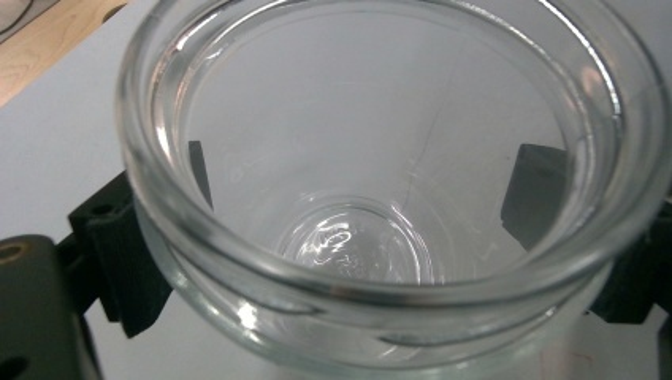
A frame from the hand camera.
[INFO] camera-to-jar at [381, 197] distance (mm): 199
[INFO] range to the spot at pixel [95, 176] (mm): 221
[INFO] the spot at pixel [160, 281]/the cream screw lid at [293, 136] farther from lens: Can't see any cream screw lid
